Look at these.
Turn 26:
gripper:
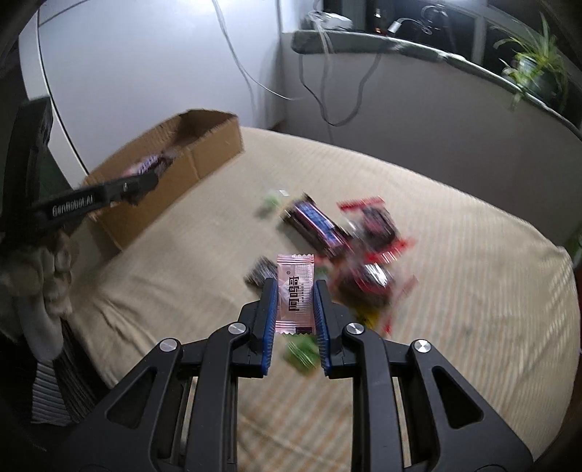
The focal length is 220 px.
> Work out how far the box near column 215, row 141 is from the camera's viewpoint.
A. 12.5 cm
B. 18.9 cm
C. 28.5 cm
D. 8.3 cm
C. 28.5 cm
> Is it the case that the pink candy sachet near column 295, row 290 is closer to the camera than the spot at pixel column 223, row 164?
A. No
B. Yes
B. Yes
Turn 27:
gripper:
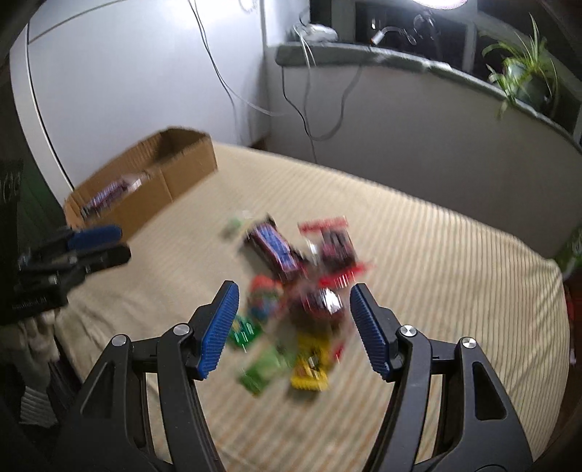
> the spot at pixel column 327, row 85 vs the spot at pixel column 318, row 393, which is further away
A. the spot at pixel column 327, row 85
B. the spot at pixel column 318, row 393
A. the spot at pixel column 327, row 85
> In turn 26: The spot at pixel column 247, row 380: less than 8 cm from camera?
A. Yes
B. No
B. No
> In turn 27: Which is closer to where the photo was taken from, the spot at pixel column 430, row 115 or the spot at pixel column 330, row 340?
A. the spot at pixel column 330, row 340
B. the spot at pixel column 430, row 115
A. the spot at pixel column 330, row 340
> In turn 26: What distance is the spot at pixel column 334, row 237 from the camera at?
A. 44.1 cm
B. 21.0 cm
B. 21.0 cm
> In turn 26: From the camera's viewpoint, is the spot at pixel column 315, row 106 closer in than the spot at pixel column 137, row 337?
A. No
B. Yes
A. No
